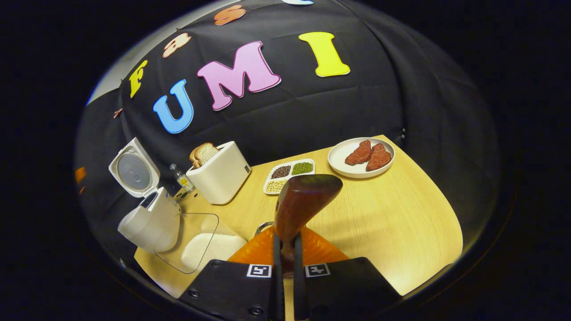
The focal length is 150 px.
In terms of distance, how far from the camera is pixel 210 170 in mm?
392

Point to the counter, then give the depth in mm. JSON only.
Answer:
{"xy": [392, 223], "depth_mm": 176}

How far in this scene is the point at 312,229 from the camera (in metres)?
0.24

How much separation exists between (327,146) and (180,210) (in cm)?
72.9

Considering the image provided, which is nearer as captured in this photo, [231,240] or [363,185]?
[231,240]

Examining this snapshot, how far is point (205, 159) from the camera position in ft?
1.37

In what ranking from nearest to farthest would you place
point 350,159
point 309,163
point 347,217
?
point 347,217
point 350,159
point 309,163

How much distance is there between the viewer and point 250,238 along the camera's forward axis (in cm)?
27.4

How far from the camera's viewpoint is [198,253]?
24.2 cm

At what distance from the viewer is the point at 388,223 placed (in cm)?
18.0

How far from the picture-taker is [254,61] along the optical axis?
0.46 metres

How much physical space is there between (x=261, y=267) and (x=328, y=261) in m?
0.04

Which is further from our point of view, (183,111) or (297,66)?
(183,111)

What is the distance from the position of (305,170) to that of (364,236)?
0.27 m

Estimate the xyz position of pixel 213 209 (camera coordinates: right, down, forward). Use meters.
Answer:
(-0.250, 0.183, 0.432)

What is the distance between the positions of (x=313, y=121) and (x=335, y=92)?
179 mm

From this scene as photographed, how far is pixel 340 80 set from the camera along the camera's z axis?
1.568 ft

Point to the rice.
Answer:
(209, 247)

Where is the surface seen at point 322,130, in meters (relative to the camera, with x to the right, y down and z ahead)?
(0.167, -0.166, 0.610)
